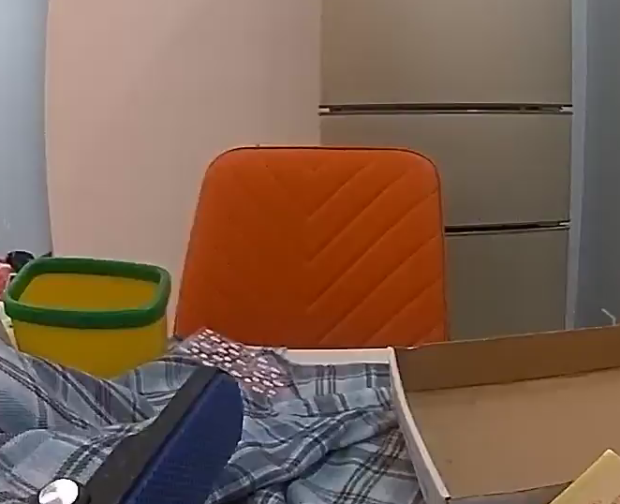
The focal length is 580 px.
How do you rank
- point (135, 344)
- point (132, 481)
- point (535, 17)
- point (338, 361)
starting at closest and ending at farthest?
point (132, 481) → point (135, 344) → point (338, 361) → point (535, 17)

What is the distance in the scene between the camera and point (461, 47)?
1.053 m

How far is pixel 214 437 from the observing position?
0.345ft

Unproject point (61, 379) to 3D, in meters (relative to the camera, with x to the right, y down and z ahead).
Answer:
(-0.128, 0.063, 0.265)

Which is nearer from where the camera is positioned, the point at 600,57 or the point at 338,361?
the point at 338,361

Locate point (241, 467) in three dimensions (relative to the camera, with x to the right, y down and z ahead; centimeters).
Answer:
(-4.3, 11.8, 30.3)

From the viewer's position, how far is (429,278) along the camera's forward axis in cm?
68.9

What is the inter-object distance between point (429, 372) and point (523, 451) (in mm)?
107

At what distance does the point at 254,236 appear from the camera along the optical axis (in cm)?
78.0

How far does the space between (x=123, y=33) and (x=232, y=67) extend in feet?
1.235

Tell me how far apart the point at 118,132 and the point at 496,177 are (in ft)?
3.749

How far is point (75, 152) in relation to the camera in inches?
66.81

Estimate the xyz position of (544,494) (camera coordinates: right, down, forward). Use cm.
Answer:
(11.0, 12.5, 25.4)

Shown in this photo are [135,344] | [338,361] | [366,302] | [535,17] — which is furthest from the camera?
[535,17]

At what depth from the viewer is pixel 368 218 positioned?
0.727 meters

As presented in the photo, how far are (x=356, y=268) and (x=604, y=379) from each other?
37.1 cm

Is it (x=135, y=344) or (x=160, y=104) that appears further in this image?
(x=160, y=104)

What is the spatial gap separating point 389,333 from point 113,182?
1265mm

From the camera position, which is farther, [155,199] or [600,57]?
[155,199]

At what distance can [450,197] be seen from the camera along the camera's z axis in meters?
1.124

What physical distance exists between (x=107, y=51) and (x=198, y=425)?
1.752 meters

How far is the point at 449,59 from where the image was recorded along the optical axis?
106.1 centimetres

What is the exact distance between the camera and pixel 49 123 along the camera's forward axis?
5.518ft
